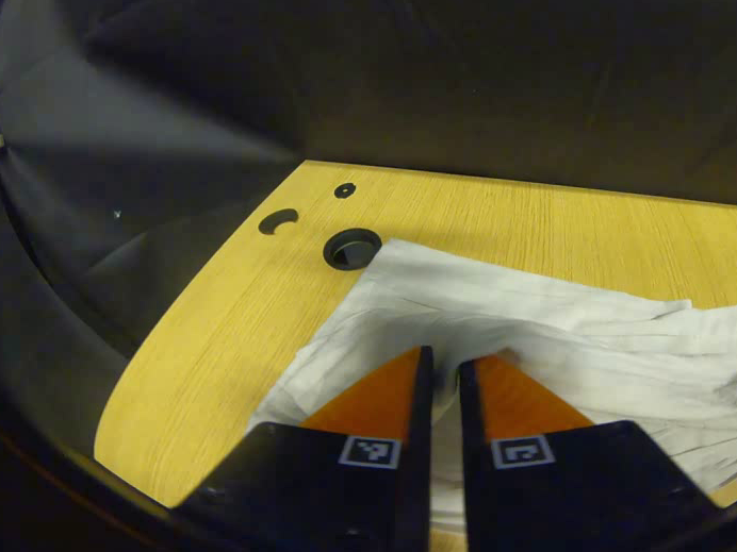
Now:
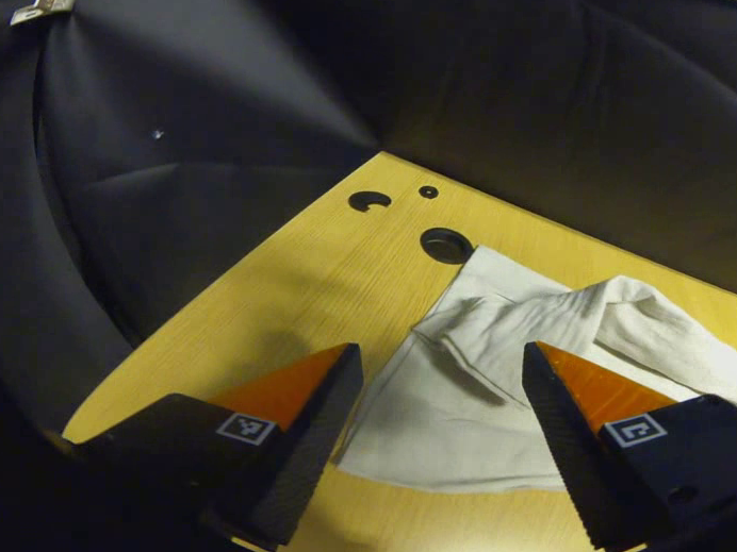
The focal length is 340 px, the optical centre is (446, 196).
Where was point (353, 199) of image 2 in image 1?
[263, 223]
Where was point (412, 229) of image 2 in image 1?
[318, 239]
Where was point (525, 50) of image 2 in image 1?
[322, 14]
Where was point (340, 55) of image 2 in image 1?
[207, 93]
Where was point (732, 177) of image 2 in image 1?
[688, 60]
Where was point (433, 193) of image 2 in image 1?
[350, 189]
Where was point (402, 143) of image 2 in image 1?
[306, 148]
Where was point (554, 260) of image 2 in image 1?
[492, 231]
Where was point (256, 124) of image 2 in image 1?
[184, 177]
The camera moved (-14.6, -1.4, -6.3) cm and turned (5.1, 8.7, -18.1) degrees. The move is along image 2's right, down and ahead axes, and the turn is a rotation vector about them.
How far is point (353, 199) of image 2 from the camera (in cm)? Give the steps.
Match in image 1: (263, 223)
Lens distortion: too large to triangulate
Depth by eye ≈ 35.7 cm
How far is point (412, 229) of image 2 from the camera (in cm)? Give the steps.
Match in image 1: (318, 239)
Lens distortion: too large to triangulate
Depth by eye ≈ 34.6 cm
